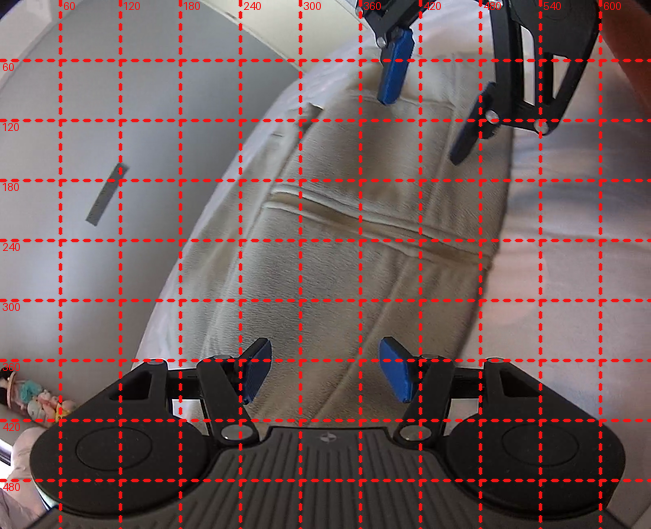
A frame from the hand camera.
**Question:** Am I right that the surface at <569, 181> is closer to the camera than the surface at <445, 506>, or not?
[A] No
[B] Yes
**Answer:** [A]

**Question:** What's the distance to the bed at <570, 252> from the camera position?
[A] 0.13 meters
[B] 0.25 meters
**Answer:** [A]

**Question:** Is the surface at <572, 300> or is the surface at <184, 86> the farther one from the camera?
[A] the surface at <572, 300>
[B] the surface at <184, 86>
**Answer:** [B]

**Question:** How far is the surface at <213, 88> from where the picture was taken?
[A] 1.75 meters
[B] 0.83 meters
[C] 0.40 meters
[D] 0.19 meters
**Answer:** [A]

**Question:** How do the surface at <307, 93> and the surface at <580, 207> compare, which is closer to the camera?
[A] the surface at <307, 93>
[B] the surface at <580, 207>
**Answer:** [B]

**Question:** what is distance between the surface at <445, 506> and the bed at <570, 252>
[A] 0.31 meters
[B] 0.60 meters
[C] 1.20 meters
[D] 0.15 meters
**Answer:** [D]

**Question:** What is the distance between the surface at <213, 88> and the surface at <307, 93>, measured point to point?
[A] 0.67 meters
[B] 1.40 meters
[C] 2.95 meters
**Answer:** [B]

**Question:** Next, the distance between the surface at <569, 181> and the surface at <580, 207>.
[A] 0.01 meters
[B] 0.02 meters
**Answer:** [B]

